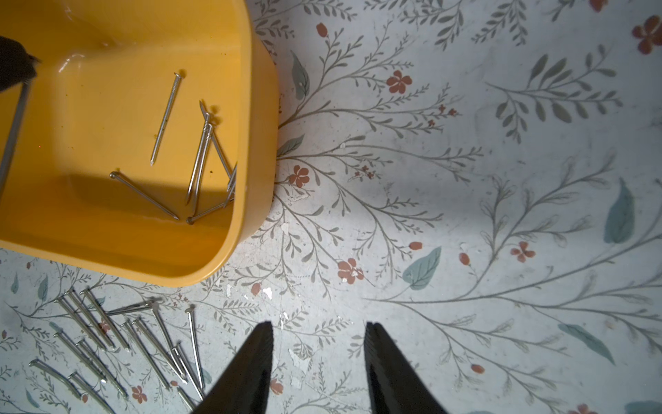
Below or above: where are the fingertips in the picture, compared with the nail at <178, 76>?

In the picture, the fingertips are below the nail at <178, 76>.

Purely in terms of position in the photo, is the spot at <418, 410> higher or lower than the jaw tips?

In the photo, the spot at <418, 410> appears lower than the jaw tips.

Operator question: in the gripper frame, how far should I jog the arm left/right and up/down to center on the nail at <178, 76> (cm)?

Move 12 cm to the left and 9 cm up.

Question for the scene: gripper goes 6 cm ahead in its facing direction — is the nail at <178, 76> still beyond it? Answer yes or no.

Yes.

